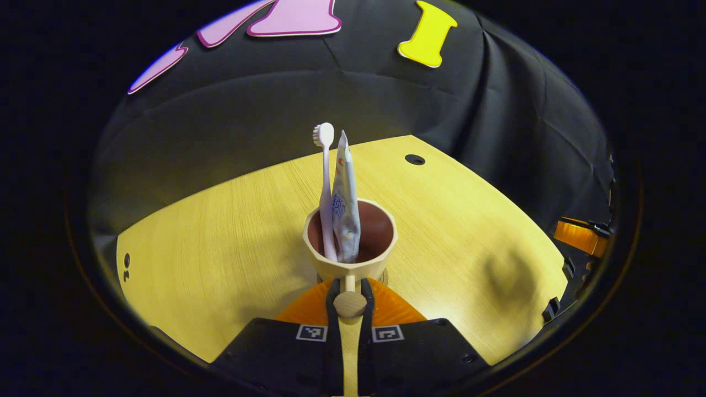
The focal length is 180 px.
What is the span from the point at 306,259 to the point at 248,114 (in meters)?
0.28

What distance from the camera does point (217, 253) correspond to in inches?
8.06

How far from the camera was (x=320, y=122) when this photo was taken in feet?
1.05

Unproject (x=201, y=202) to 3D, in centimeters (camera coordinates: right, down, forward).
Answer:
(-31.3, -0.1, 27.0)

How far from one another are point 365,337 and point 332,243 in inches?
3.65

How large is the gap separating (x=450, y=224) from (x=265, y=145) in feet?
1.26

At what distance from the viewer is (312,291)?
111 millimetres

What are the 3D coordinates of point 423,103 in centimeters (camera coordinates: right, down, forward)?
(20.7, -32.3, 40.0)

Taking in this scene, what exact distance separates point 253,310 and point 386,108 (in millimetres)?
509

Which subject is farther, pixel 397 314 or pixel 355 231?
pixel 355 231

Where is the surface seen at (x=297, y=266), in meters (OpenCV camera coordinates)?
(-0.071, 0.095, 0.211)

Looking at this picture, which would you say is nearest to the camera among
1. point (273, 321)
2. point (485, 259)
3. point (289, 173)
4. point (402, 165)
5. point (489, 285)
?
point (273, 321)

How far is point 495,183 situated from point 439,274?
648mm

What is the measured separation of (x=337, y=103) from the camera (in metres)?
0.30

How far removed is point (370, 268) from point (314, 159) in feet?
1.08

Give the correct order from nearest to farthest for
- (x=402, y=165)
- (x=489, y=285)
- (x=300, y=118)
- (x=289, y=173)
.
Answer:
1. (x=489, y=285)
2. (x=300, y=118)
3. (x=289, y=173)
4. (x=402, y=165)

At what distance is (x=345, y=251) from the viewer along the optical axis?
14.3 cm

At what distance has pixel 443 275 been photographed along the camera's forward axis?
0.21m

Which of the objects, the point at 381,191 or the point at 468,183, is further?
the point at 468,183

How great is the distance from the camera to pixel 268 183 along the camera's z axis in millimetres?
323

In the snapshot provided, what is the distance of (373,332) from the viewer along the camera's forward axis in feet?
0.21

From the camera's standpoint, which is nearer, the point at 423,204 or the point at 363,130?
the point at 423,204

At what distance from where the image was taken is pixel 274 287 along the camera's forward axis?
7.25 inches
